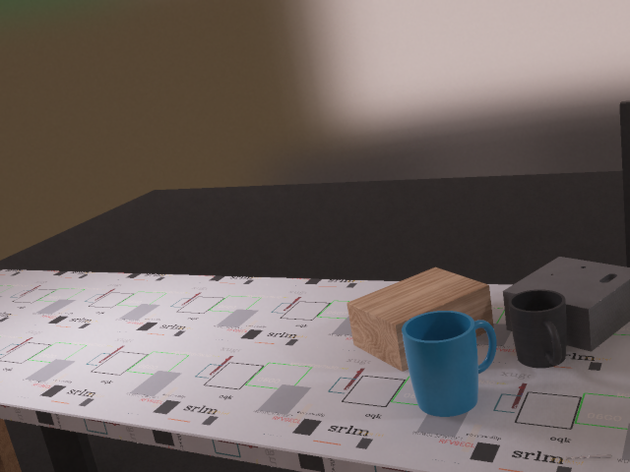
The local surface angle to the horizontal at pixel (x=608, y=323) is 90 deg.
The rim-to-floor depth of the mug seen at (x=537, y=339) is 8.0cm.
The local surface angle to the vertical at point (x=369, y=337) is 0 deg.
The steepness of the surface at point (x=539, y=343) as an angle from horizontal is 86 deg.
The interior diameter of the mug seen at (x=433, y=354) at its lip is 7.9cm.
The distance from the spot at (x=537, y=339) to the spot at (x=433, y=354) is 17.0cm.
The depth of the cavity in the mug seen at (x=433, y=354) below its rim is 9.7cm.
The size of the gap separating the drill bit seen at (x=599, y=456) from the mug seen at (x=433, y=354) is 13.8cm.
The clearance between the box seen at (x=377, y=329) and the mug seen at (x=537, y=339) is 7.3cm.
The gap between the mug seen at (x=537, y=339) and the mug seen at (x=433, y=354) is 4.0cm.
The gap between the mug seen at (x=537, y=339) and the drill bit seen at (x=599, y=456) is 15.6cm.
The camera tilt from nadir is 73 deg.
